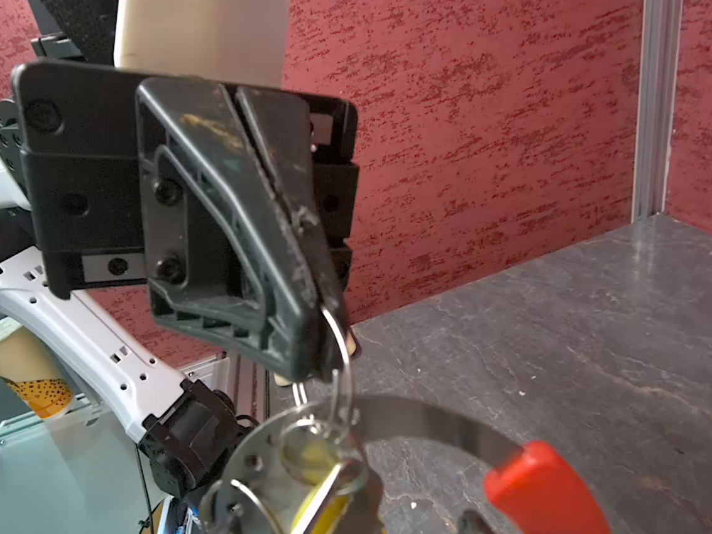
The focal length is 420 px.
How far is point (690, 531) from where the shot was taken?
1.104ft

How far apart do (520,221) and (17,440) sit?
0.936m

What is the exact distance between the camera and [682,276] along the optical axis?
602mm

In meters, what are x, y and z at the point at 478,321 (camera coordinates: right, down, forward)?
(0.182, 0.078, 0.637)

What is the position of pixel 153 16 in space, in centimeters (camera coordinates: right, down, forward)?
(-5.5, -6.3, 11.8)

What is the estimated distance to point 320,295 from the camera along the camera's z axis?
7.4 cm

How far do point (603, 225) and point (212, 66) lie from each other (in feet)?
2.761

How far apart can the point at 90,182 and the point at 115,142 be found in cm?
1.3

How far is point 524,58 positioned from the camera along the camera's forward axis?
0.665m

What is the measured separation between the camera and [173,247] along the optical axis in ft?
0.393

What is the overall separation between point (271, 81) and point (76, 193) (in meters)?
0.067

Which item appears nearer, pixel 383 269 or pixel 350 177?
pixel 350 177

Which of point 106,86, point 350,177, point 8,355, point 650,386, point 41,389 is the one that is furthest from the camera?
point 41,389

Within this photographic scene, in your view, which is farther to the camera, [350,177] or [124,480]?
[124,480]

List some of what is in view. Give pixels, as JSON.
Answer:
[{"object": "red sleeve", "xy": [563, 531]}, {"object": "keyring", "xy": [427, 424]}]

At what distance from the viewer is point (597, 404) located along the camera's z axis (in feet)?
1.509

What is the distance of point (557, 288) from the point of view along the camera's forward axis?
65.1cm

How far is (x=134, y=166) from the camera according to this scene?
119 mm
